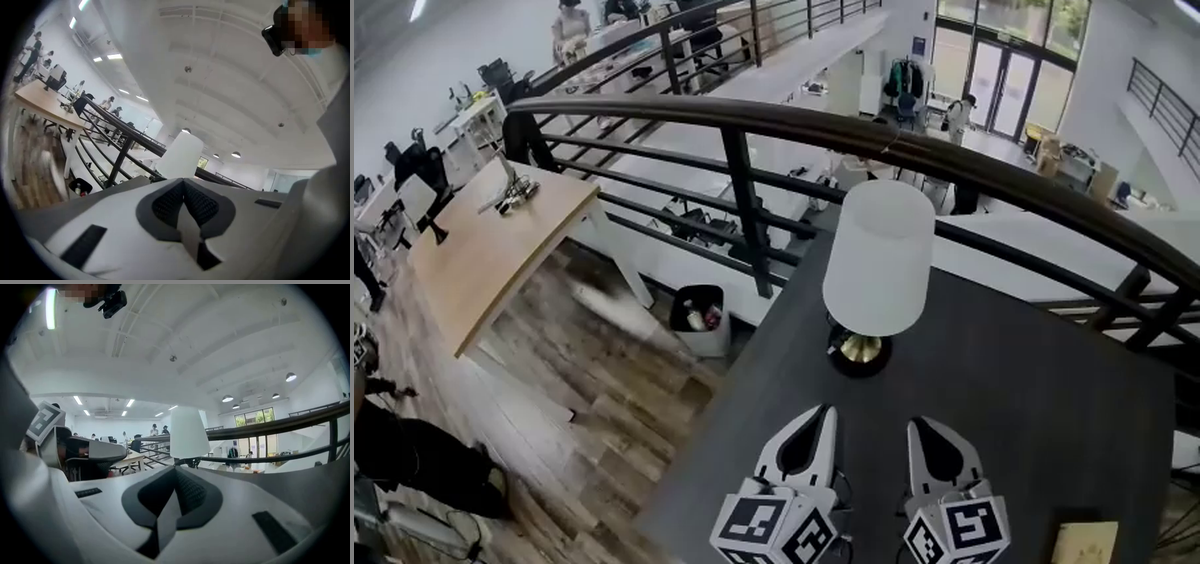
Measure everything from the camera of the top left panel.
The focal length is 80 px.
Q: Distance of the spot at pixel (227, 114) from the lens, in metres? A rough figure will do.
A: 3.19 m
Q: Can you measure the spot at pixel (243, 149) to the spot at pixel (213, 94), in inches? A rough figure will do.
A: 163 in
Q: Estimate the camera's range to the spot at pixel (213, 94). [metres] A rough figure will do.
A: 2.74 m
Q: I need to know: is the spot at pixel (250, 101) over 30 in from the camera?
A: yes
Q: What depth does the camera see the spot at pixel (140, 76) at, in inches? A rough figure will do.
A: 70 in
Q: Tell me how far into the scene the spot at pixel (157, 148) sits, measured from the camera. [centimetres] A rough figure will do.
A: 67 cm
